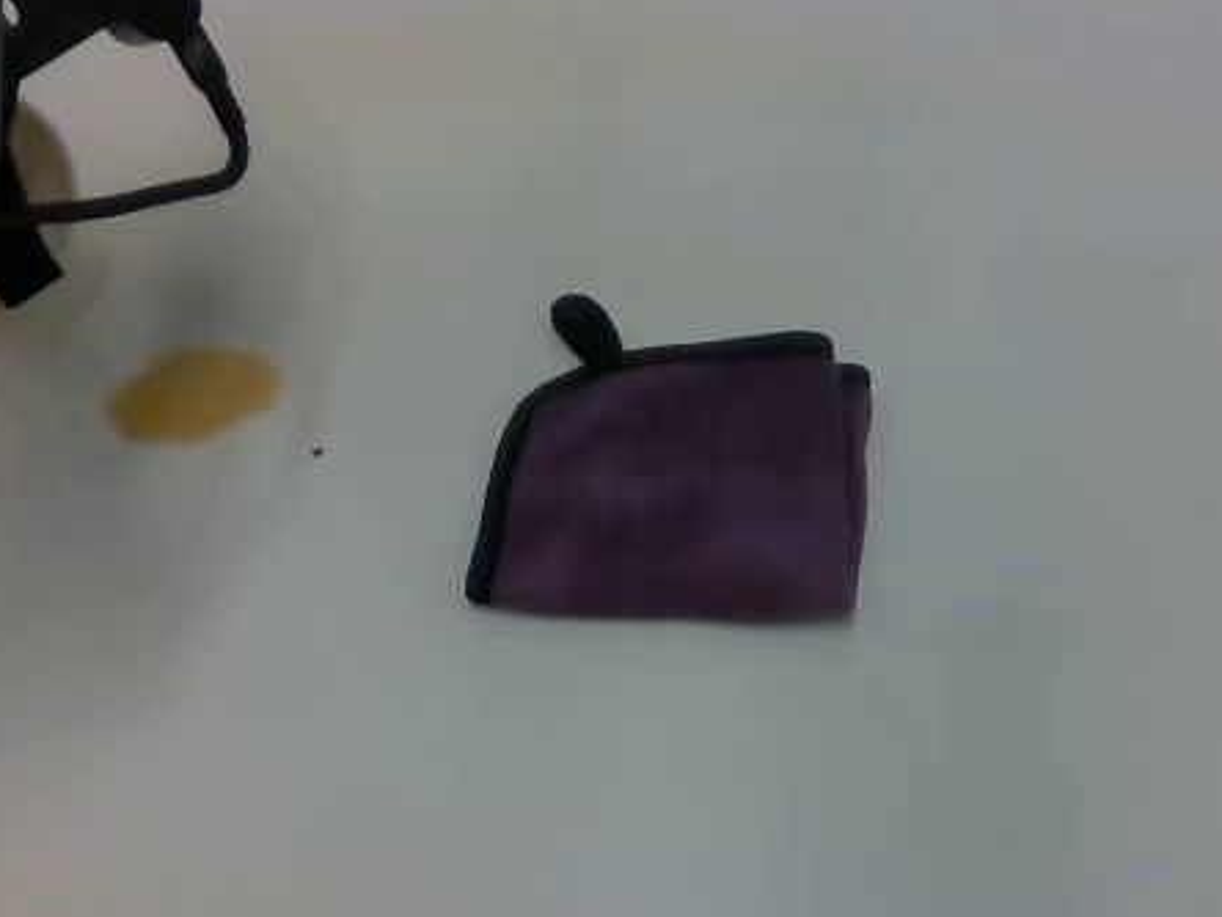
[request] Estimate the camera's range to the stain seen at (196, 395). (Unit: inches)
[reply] 24.0 inches from the camera.
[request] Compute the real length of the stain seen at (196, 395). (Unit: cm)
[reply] Somewhere around 5.8 centimetres.
